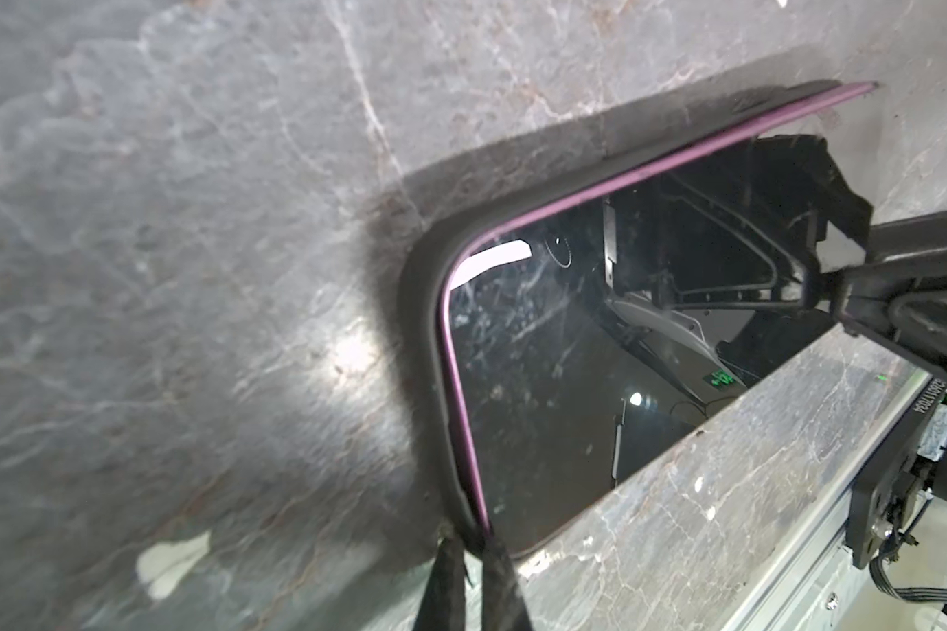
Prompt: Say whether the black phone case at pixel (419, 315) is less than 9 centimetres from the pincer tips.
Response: yep

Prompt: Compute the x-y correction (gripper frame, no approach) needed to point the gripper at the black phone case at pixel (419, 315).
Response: left: 0.9 centimetres; up: 4.9 centimetres

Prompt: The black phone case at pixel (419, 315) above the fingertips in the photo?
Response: yep

